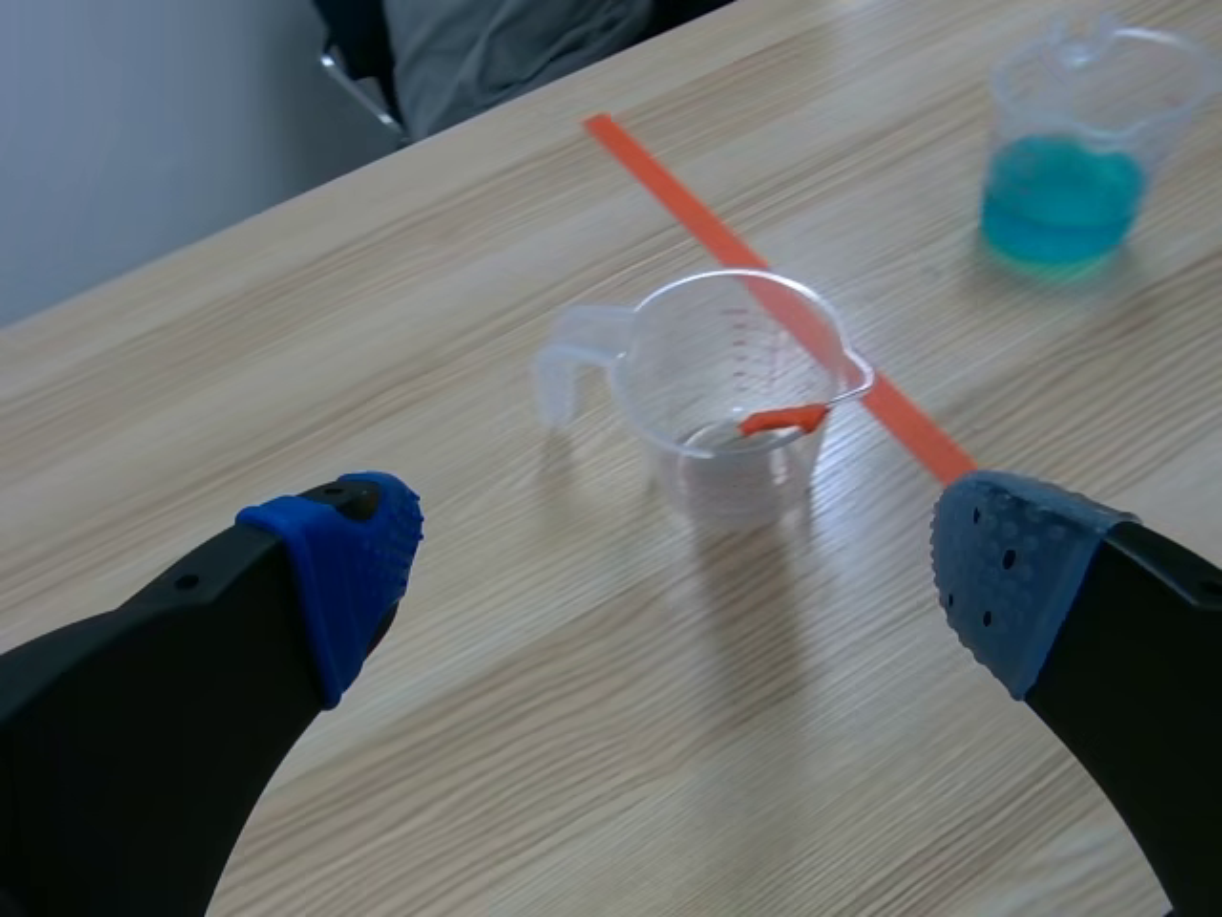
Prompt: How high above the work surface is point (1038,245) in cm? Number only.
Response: 1.7

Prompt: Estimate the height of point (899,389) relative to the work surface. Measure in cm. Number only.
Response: 0.0

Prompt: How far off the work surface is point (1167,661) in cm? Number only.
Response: 22.8

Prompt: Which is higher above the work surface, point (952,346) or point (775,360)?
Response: point (775,360)

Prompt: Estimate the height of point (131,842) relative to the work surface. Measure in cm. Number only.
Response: 24.2

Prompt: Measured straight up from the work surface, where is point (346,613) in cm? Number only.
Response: 22.2

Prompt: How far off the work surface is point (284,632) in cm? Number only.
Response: 23.1

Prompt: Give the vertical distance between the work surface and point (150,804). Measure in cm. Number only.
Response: 24.1

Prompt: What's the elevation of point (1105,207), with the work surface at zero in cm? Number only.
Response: 4.0

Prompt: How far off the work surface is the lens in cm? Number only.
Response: 31.2

